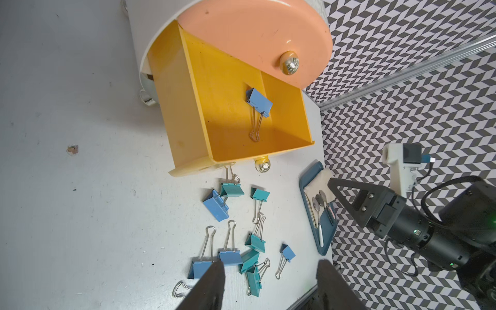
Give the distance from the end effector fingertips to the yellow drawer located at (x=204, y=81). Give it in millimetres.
238
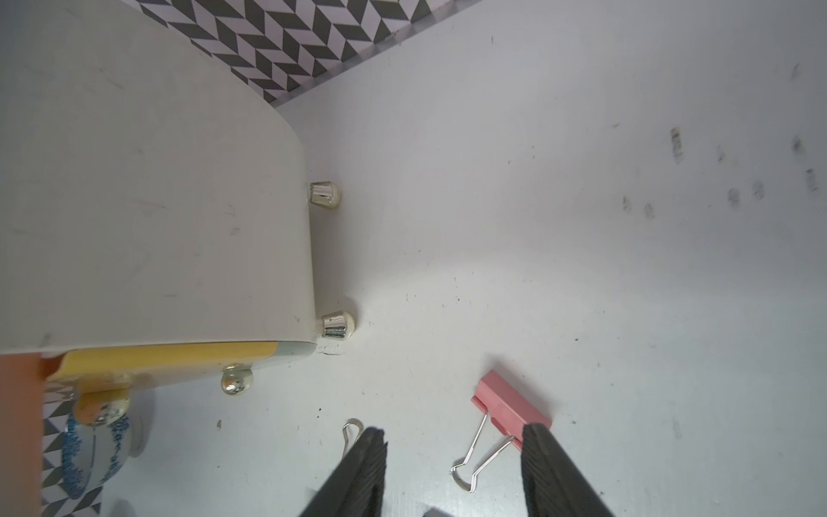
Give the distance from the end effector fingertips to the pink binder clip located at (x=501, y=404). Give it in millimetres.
109
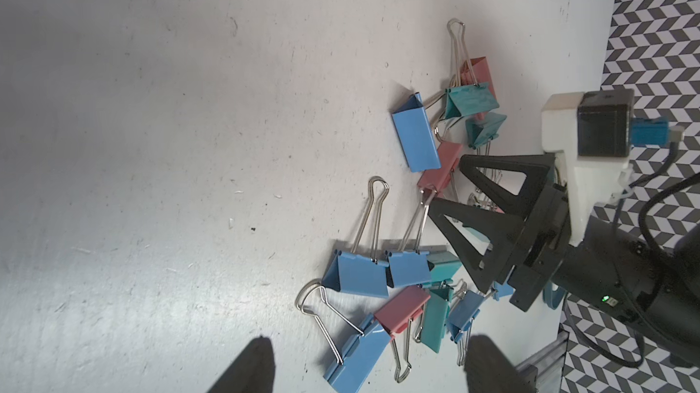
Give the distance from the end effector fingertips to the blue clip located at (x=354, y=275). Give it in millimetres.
134
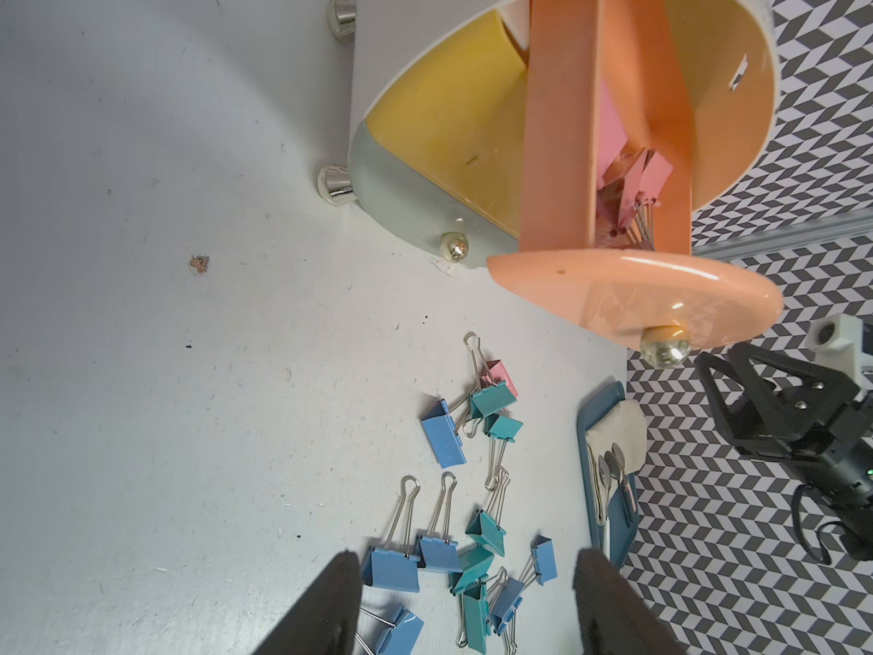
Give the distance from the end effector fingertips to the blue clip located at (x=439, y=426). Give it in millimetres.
237
